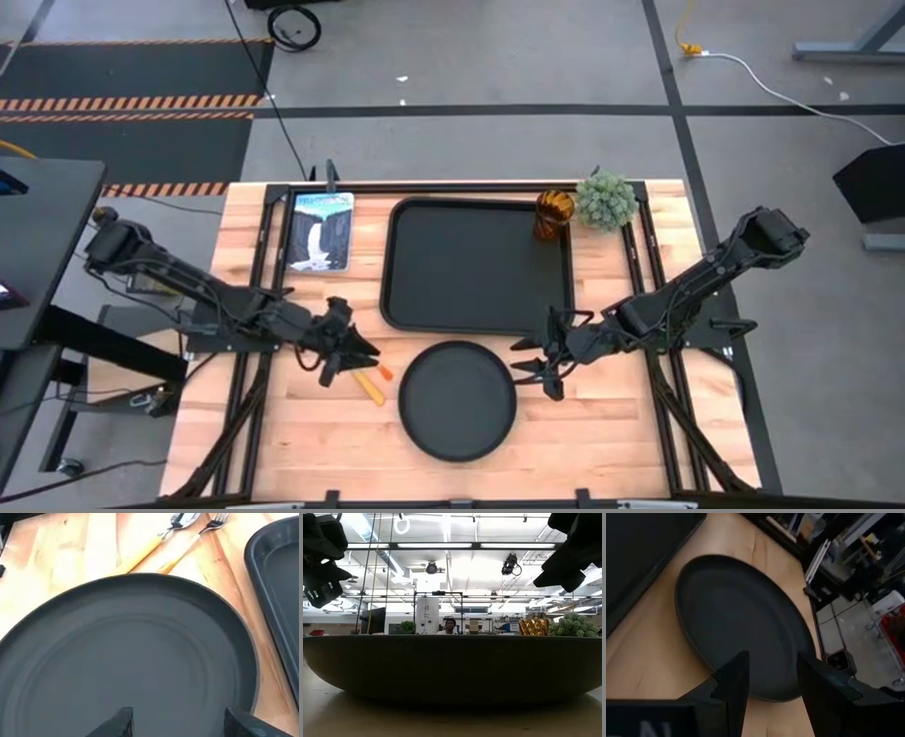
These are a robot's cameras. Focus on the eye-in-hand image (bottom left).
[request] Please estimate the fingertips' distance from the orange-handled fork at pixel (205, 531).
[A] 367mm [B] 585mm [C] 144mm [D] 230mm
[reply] A
